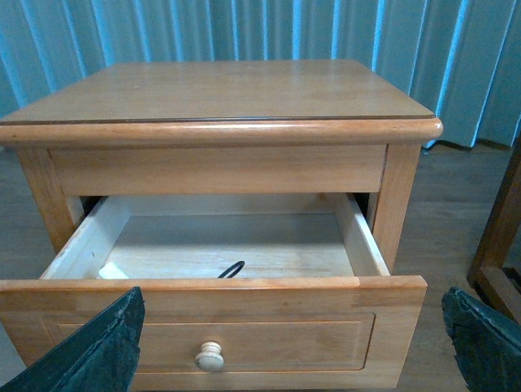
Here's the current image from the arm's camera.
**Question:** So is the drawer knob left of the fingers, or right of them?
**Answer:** Left.

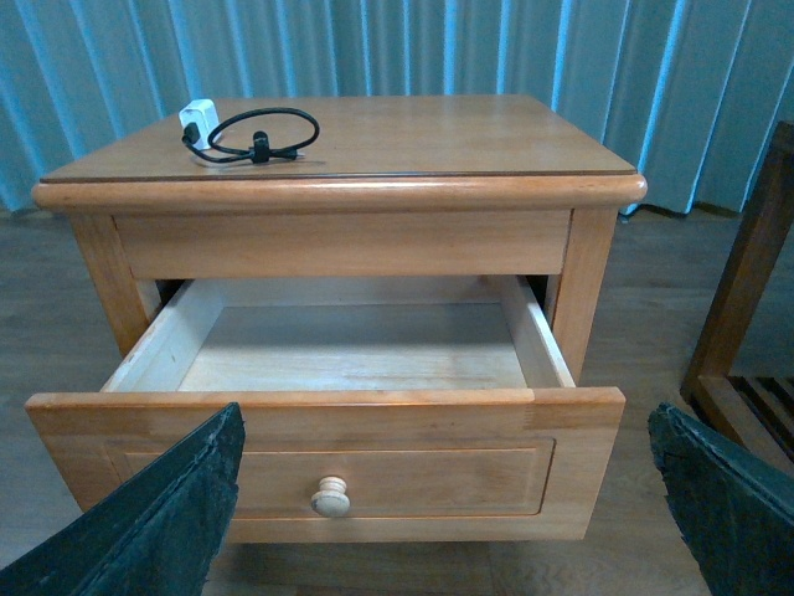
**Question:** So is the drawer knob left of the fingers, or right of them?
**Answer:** Left.

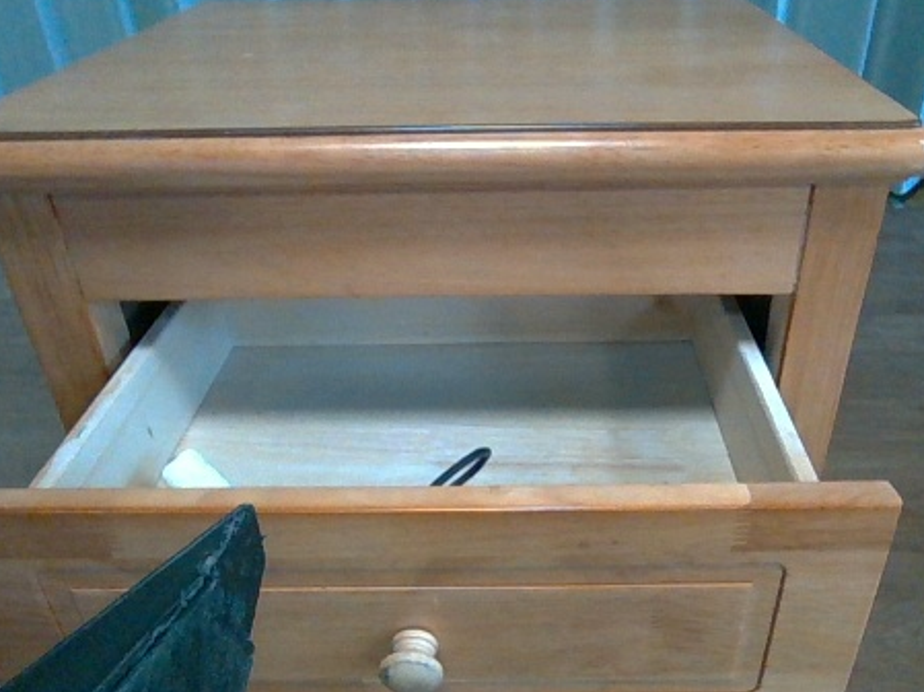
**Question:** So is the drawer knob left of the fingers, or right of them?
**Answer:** Left.

